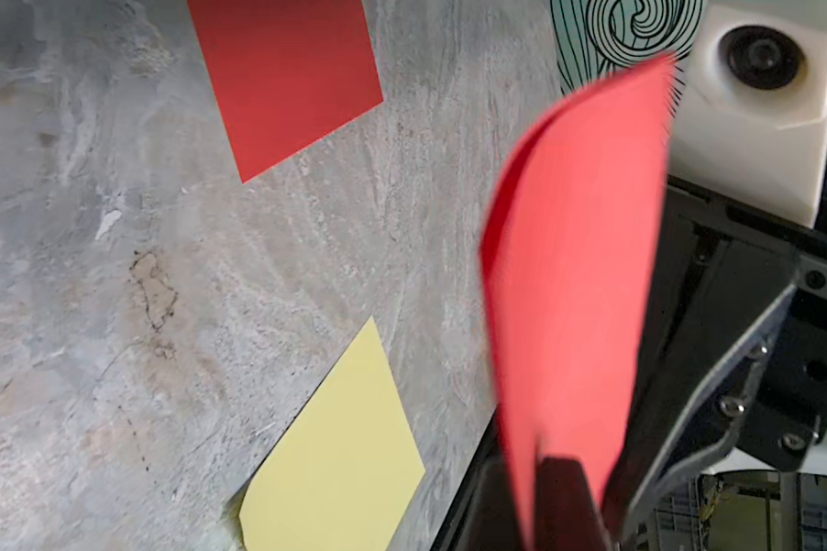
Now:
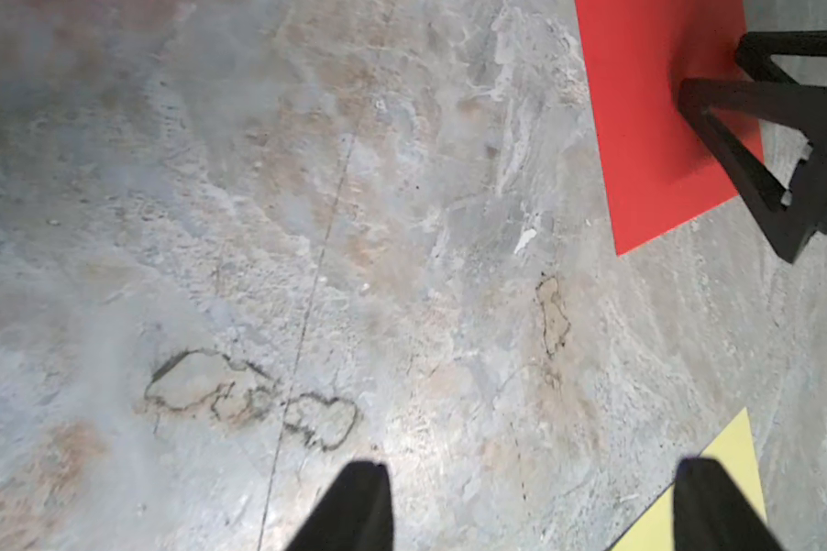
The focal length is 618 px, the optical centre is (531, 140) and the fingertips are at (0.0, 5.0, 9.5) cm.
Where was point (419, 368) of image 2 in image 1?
out of view
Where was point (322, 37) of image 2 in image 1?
out of view
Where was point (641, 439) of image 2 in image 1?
[271, 375]
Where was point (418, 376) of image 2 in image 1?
out of view
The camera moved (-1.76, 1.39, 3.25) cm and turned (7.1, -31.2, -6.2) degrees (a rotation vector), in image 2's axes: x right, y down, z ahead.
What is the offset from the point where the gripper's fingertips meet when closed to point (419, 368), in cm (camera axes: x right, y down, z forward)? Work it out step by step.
In image 1: out of view, so can't triangulate
Depth by eye ≈ 19.8 cm
Right of the camera ≈ -3.6 cm
Down from the camera ≈ 6.8 cm
From the fingertips = (right, down, depth) − fingertips = (-3.6, 6.8, 19.8) − (0.0, 5.0, 9.5) = (-3.6, 1.8, 10.3) cm
If I closed now, would that point be between the fingertips? no
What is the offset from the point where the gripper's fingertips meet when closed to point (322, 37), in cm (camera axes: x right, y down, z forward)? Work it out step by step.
In image 1: out of view, so can't triangulate
Depth by eye ≈ 18.1 cm
Right of the camera ≈ -6.1 cm
Down from the camera ≈ -2.8 cm
From the fingertips = (right, down, depth) − fingertips = (-6.1, -2.8, 18.1) − (0.0, 5.0, 9.5) = (-6.1, -7.8, 8.6) cm
If I closed now, would that point be between the fingertips? no
